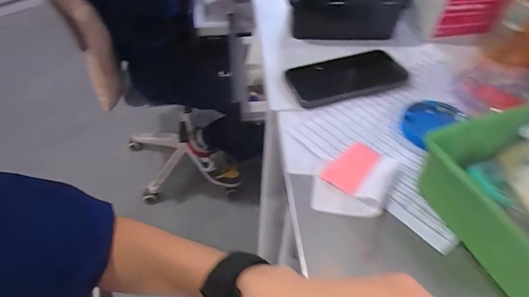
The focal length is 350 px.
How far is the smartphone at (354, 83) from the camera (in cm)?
48.8
